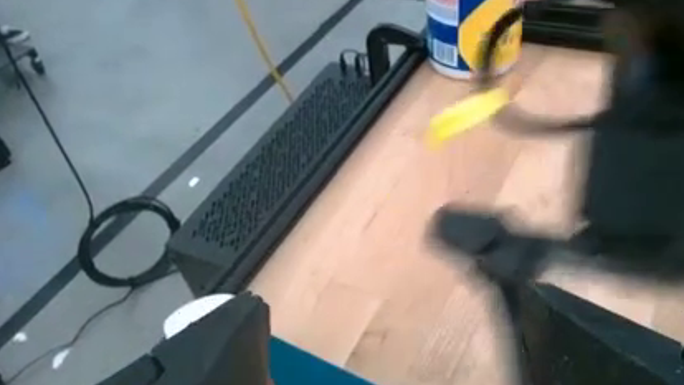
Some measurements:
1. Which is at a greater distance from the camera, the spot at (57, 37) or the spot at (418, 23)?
spot at (57, 37)
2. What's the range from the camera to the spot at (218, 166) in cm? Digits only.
197
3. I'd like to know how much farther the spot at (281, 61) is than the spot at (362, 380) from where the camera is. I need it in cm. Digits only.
211
